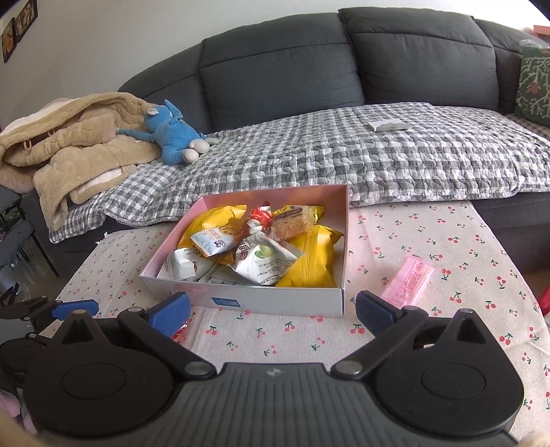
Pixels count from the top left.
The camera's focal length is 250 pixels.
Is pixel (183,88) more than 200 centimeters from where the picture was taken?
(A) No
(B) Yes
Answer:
A
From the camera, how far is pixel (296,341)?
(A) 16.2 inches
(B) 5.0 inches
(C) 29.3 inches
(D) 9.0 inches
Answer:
D
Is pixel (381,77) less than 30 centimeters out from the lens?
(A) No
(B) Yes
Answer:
A
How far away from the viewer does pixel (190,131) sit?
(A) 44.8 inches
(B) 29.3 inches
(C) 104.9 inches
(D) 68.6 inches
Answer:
B
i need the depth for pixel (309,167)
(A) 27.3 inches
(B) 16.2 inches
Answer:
B
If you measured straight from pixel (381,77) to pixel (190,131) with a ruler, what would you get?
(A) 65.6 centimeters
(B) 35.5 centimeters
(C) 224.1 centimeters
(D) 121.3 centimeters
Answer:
A
